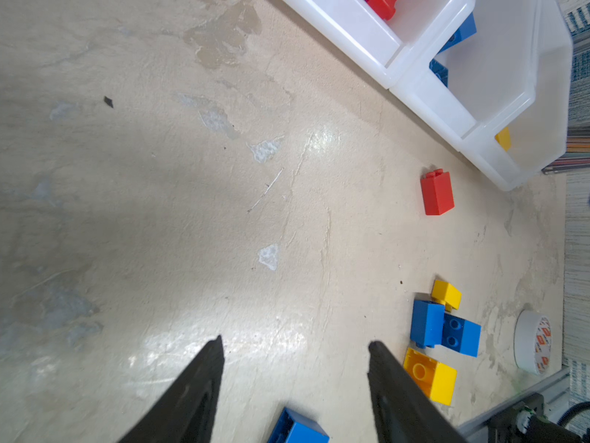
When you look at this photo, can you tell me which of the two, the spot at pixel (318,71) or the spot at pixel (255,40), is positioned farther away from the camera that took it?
spot at pixel (318,71)

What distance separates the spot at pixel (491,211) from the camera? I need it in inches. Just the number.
14.3

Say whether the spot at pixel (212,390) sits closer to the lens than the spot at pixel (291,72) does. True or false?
True.

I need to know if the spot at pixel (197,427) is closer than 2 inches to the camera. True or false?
False.

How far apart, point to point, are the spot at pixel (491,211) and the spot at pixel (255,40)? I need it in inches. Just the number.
15.2

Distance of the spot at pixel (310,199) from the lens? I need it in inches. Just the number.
7.7

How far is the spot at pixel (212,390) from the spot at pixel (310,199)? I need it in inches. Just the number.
5.4

